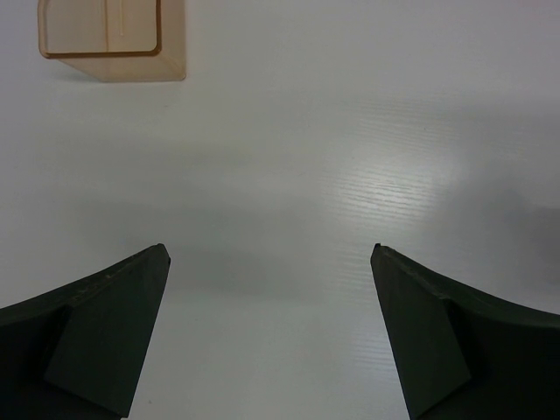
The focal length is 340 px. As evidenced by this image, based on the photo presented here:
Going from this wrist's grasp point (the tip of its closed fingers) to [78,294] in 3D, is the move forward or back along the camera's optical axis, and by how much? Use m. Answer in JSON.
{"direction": "back", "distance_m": 0.058}

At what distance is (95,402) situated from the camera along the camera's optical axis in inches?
3.70

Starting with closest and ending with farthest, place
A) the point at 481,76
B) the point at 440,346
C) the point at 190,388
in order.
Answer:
the point at 440,346, the point at 481,76, the point at 190,388

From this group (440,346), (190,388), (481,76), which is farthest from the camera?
(190,388)

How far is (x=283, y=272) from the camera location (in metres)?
0.286

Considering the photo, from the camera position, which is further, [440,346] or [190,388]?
[190,388]

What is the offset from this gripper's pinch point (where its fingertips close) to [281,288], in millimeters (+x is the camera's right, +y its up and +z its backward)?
(5, -47, -138)

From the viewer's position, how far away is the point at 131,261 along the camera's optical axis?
12.3 cm

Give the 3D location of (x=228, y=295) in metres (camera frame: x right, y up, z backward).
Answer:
(-0.046, -0.072, -0.289)

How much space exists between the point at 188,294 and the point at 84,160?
14.3 centimetres

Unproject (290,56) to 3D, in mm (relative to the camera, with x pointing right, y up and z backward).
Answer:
(6, 124, -276)

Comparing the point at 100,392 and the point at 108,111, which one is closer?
the point at 100,392

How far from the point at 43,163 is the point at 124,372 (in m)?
0.251

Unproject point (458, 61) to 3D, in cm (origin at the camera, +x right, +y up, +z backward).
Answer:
(14.0, 11.9, -27.2)

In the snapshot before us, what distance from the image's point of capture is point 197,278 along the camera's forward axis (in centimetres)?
28.9

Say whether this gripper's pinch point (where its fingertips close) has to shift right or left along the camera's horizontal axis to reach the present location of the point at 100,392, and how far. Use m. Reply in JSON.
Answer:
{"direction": "left", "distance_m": 0.045}

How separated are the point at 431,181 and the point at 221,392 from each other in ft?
0.825

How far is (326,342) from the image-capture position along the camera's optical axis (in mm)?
289

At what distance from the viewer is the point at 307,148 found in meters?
0.280

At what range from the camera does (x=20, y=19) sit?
11.07 inches

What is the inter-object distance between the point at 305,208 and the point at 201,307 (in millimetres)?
122

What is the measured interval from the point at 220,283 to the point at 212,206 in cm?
6.6

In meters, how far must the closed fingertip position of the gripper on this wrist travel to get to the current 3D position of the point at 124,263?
0.057

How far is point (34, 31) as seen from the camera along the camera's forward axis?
11.08 inches

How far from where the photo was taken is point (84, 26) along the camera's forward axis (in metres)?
0.259

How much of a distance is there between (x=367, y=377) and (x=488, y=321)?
0.256m
